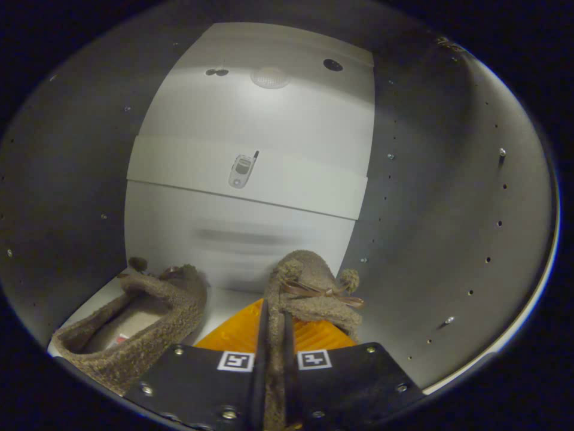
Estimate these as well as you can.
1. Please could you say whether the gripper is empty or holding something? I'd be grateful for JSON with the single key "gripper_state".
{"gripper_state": "holding something"}
2. Give the depth of point column 250, row 331 relative to the camera. In cm, please. Roughly is fine.
9
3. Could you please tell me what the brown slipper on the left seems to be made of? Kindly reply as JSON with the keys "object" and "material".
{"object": "brown slipper on the left", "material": "soft, fuzzy fabric"}
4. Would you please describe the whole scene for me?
The view looks into an enclosed space with grey side walls dotted with small holes and a white panel in the middle that has a picture of a mobile phone on it. Fuzzy brown footwear sits near the bottom, with one piece on the left and another at the gripper. The gripper has black plates with black-and-white square markers, and orange parts show behind them.
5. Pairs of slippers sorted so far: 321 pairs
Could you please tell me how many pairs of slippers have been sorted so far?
So far, 321 pairs of slippers have been sorted.
